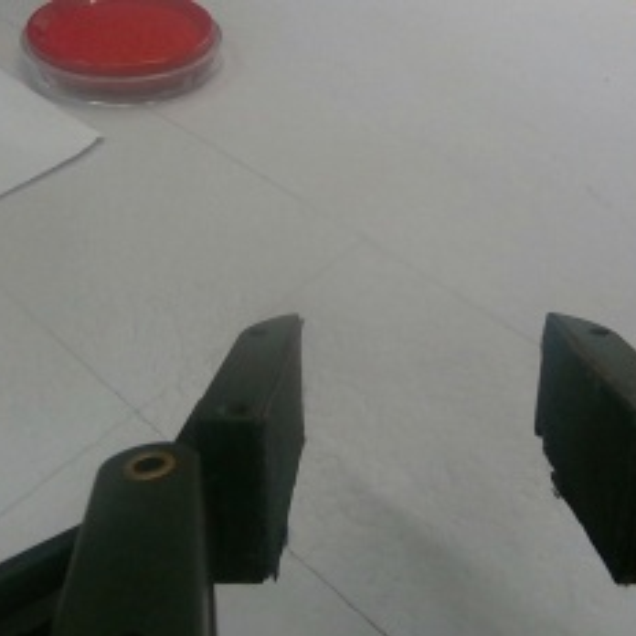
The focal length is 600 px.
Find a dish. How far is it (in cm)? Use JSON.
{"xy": [119, 42], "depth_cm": 24.1}
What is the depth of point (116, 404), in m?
0.151
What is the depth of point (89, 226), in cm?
19.1
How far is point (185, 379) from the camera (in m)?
0.158
